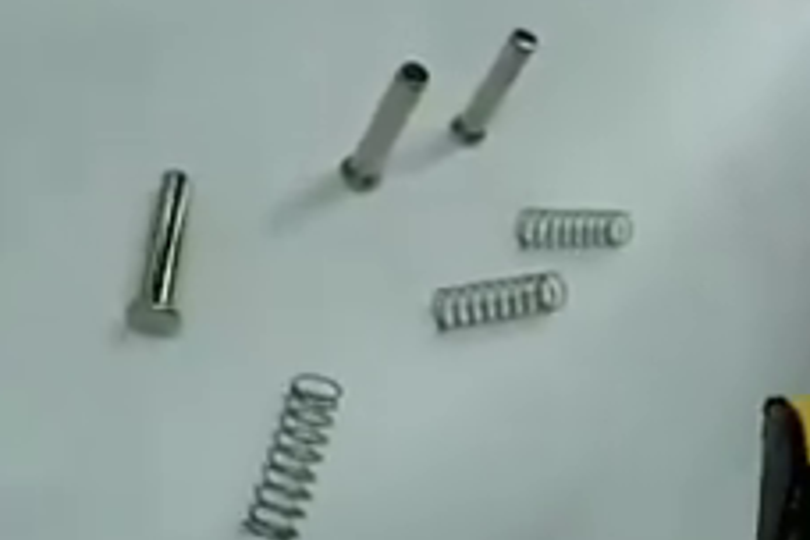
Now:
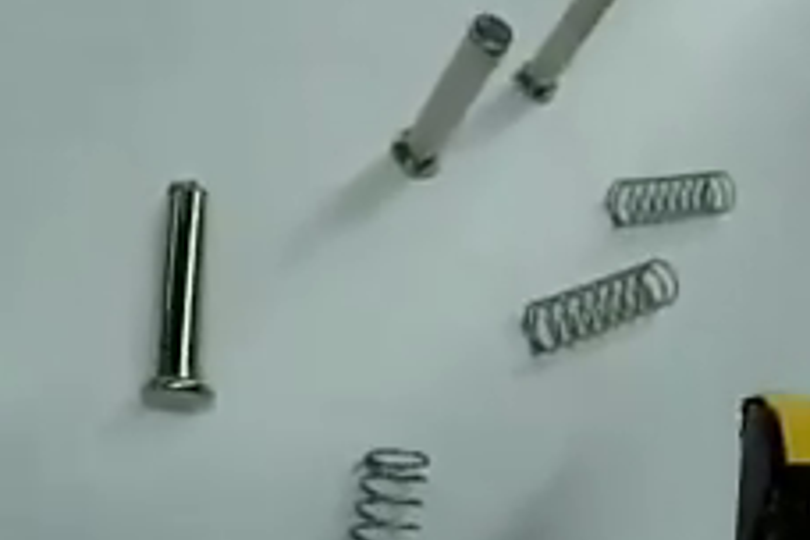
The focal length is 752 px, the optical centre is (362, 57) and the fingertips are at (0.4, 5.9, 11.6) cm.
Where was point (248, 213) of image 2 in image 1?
[223, 201]
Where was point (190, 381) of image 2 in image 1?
[167, 307]
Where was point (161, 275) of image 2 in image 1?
[150, 234]
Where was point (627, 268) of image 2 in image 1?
[524, 275]
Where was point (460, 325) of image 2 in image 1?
[383, 303]
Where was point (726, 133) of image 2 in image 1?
[634, 182]
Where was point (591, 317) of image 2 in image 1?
[490, 309]
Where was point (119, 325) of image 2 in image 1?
[115, 268]
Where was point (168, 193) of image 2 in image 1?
[162, 178]
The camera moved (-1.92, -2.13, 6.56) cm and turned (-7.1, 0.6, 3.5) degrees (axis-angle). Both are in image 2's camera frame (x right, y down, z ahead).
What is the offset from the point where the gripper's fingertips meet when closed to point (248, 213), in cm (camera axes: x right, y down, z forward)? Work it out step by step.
Same point in image 1: (223, 201)
Lens distortion: small
With the camera's turn undone = (223, 201) rotated by (7.1, -0.6, -3.5) degrees = (223, 115)
Shift in y = 115 − 213 = -98 px
Pixels from centre = 115 − 57 = 58 px
Depth = (focal length × move down − pixels from centre × move ahead) ÷ shift = (752 × (-2.13) − 58 × 6.56) ÷ (-98) = (-1601.76 − 380.48) ÷ (-98) = -1982.24 ÷ (-98) = 20.2 cm
Right of the camera = (x − centre x) × depth ÷ focal length = (248 − 362) × 20.2 ÷ 752 = -3.1 cm
Down from the camera = (y − centre y) × depth ÷ focal length = (213 − 57) × 20.2 ÷ 752 = 4.2 cm
Offset = (right, down, depth) − fingertips = (-3.1, 4.2, 20.2) − (0.4, 5.9, 11.6) = (-3.5, -1.7, 8.6) cm
Is that point where the fingertips would close? no
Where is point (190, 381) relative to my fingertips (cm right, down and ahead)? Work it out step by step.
Same point in image 1: (167, 307)
Lens distortion: noticeable, but triangulation still works here
With the camera's turn undone = (167, 307) rotated by (7.1, -0.6, -3.5) degrees = (178, 219)
Shift in y = 219 − 381 = -162 px
Pixels from centre = 219 − 57 = 162 px
Depth = (focal length × move down − pixels from centre × move ahead) ÷ shift = (752 × (-2.13) − 162 × 6.56) ÷ (-162) = (-1601.76 − 1062.72) ÷ (-162) = -2664.48 ÷ (-162) = 16.4 cm
Right of the camera ≈ -4.1 cm
Down from the camera ≈ 7.7 cm
Offset = (right, down, depth) − fingertips = (-4.1, 7.7, 16.4) − (0.4, 5.9, 11.6) = (-4.5, 1.8, 4.8) cm
Is that point where the fingertips would close? no
